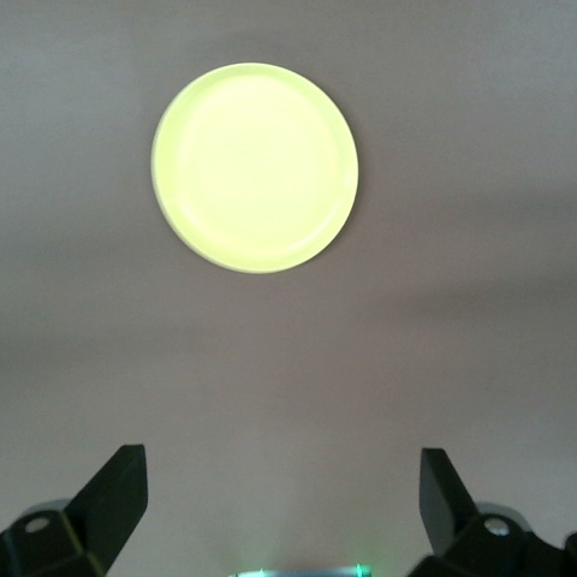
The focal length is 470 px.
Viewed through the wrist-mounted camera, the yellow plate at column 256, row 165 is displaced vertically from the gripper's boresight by six inches up.
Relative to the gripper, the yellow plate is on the left.
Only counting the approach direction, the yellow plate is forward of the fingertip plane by eleven inches.
